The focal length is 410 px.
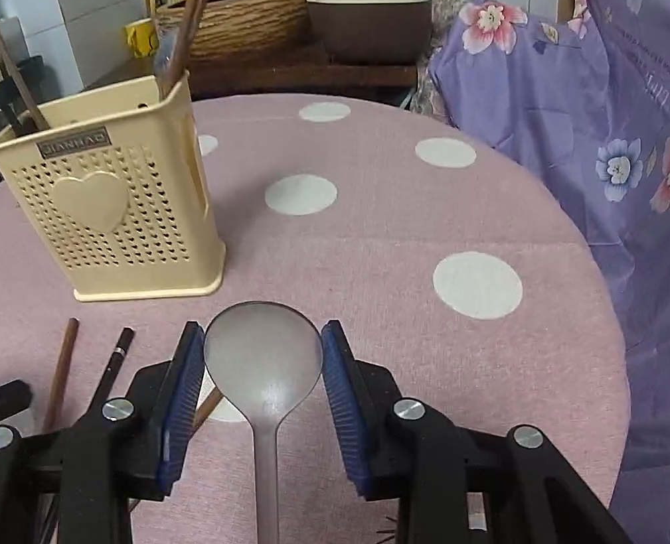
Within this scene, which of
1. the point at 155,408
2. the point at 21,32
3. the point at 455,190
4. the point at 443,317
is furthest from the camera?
the point at 21,32

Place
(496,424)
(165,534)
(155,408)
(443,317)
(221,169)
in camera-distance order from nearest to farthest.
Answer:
(155,408) < (165,534) < (496,424) < (443,317) < (221,169)

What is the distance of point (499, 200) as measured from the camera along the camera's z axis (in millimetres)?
373

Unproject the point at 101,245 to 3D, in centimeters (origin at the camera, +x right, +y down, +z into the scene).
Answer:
(-16.6, -1.7, 25.9)

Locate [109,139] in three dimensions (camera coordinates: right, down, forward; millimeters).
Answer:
(-129, -75, 200)

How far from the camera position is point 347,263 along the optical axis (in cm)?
32.1

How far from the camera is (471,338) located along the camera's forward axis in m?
0.265

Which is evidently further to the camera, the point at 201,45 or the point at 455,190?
the point at 201,45

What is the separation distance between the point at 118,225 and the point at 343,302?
0.548ft

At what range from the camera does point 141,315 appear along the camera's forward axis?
28.7cm

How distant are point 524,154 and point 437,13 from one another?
350mm

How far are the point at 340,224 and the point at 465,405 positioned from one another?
19.2cm

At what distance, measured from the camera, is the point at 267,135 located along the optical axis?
490 mm

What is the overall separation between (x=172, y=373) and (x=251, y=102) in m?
0.574

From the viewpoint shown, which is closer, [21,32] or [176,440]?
[176,440]

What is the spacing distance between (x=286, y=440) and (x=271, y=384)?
0.384 feet

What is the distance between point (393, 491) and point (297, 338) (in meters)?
0.068

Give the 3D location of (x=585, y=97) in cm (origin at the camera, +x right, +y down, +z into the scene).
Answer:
(51.5, -31.9, 64.5)

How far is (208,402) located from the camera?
0.232 metres

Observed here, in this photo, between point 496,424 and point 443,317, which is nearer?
point 496,424

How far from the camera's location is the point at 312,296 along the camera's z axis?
0.299 metres

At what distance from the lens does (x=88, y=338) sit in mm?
270

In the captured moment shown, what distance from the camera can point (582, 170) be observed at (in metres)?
0.637
